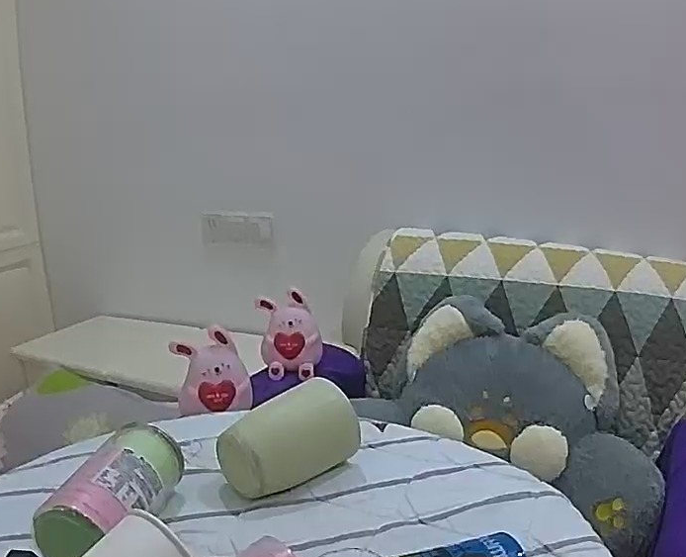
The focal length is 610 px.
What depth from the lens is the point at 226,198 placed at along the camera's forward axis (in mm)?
1611

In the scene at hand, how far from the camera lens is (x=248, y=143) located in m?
1.539

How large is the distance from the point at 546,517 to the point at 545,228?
890 mm

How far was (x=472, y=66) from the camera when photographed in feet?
4.023

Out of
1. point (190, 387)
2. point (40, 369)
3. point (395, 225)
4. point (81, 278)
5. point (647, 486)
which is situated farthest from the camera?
point (81, 278)

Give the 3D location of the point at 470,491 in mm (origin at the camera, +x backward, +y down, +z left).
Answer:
(-467, 167, -107)

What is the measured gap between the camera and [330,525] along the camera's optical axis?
42.3 cm

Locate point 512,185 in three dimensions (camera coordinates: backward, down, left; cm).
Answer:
(-124.1, -20.3, -35.6)

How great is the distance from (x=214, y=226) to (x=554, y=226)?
89.7 centimetres

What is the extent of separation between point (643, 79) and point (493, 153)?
36.6 cm

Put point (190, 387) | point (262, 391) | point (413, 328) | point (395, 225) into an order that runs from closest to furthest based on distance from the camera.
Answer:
point (190, 387) → point (262, 391) → point (413, 328) → point (395, 225)

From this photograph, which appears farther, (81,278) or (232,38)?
(81,278)

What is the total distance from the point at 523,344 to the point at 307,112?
0.777 meters

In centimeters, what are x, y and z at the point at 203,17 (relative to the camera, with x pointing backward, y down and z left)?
(-152.7, -72.5, 34.6)

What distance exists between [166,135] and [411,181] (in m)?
0.740

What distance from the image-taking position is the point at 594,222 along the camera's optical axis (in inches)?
46.10

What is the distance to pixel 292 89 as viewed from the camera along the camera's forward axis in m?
1.449

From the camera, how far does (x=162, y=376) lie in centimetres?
139.9

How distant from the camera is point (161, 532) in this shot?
0.314 meters

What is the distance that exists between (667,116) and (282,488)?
103.5 centimetres

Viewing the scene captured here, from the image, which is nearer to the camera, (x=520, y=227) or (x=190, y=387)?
(x=190, y=387)

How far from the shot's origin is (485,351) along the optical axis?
99.7 cm

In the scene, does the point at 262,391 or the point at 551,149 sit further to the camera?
the point at 551,149
